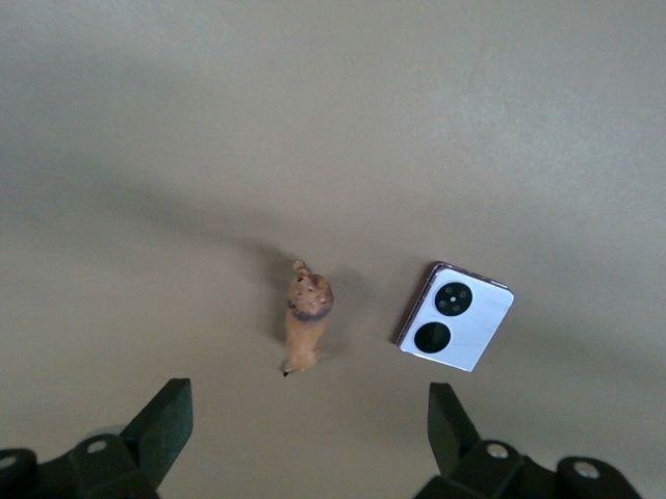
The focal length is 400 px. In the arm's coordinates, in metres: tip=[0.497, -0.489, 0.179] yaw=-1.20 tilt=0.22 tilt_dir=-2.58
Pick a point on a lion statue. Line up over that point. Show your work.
Lion statue: at (307, 317)
Where the gripper would land: (313, 300)
Gap right in the image: about -0.004 m
Gap up in the image: about -0.013 m
Image right, in the arm's axes = (cos(yaw), sin(yaw)) = (cos(-1.20), sin(-1.20)) = (0.362, -0.932)
Image up, in the arm's axes = (-sin(yaw), cos(yaw)) = (0.932, 0.362)
Move = gap right * image right + gap up * image up = -0.004 * (0.362, -0.932) + (-0.013) * (0.932, 0.362) = (-0.014, -0.001) m
New position = tip + move = (0.497, -0.489) + (-0.014, -0.001) = (0.483, -0.490) m
Length of the move = sqrt((-0.014)^2 + (-0.001)^2) = 0.014 m
Lined up before the move (within 0.02 m)? 0.014 < 0.02, so yes
